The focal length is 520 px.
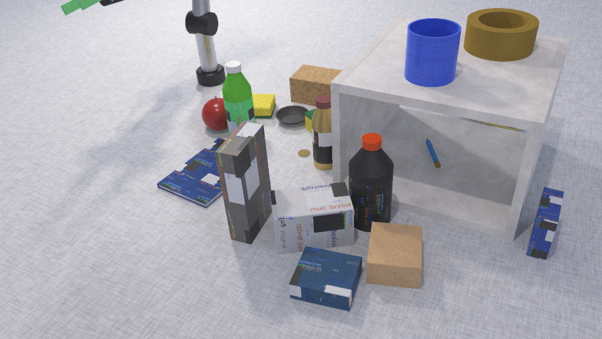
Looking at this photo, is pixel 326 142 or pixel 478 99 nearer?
pixel 478 99

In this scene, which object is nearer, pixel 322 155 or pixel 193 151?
pixel 322 155

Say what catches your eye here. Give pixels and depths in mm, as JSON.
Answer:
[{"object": "bottle", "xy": [322, 134], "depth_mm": 934}, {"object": "pencil", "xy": [433, 153], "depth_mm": 965}, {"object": "mug", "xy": [432, 52], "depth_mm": 745}, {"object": "box", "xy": [545, 223], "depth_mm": 735}]

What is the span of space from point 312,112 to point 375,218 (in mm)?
340

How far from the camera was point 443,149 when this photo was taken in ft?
3.251

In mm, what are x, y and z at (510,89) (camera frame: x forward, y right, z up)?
(757, 308, 117)

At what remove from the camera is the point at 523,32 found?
2.642 feet

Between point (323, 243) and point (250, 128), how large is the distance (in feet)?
0.696

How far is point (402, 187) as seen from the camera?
904 mm

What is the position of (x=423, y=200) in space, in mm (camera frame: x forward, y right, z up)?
(874, 208, -53)

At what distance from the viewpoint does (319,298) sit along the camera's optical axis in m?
0.720

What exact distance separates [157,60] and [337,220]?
0.884 meters

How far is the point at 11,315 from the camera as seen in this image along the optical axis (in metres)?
0.745

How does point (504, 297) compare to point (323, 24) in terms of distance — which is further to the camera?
point (323, 24)

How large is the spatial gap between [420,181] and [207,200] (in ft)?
1.245

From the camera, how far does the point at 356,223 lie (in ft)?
2.766

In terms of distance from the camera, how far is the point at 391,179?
2.615 ft

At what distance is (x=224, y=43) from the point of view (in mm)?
1513
